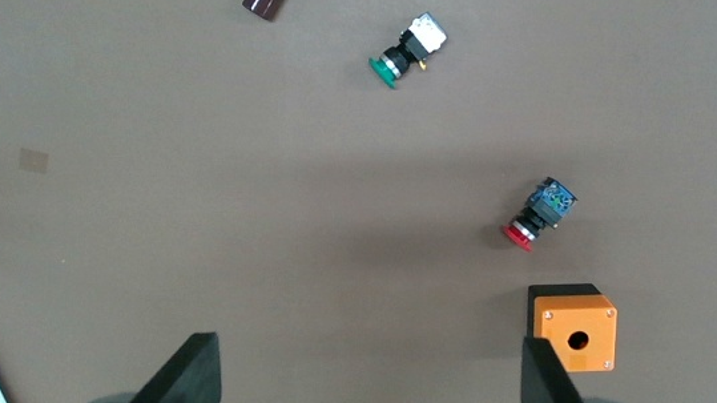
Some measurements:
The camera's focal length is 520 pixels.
To line the gripper up with the orange box at pixel (575, 317), it needs to move 0.184 meters to the right.
The gripper's remaining advance to be level with the orange box at pixel (575, 317) is 0.344 meters.
